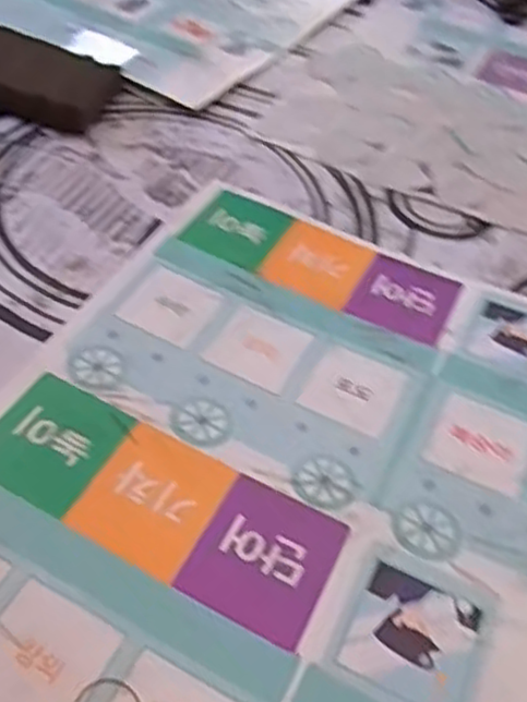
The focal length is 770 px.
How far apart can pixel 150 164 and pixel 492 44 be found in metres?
0.485

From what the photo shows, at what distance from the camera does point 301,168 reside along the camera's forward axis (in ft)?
2.341

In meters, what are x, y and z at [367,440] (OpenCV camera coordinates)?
(0.065, 0.057, 0.499)

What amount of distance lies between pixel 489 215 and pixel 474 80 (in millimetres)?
260

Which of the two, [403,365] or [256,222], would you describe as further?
[256,222]

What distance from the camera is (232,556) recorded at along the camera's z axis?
1.405ft

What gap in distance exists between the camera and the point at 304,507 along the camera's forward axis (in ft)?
1.505

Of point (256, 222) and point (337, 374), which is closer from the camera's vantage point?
point (337, 374)

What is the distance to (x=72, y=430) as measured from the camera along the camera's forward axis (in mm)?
464

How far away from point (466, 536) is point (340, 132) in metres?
0.439

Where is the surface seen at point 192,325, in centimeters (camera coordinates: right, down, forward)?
(-5.1, -1.8, 54.4)

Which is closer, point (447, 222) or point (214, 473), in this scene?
point (214, 473)

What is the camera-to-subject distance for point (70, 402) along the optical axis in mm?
477

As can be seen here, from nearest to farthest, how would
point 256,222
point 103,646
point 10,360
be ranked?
point 103,646 → point 10,360 → point 256,222

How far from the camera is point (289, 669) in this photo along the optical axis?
0.390 m

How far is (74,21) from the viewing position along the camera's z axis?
821mm

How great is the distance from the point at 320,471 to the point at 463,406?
118mm

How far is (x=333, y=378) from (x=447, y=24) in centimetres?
62.3

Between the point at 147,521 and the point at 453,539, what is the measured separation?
17.5 cm

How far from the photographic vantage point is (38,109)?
2.260 feet

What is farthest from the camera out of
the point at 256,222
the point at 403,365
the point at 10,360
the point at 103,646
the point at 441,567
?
the point at 256,222

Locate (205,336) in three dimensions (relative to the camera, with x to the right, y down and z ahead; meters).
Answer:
(-0.041, -0.010, 0.538)

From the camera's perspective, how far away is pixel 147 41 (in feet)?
2.664
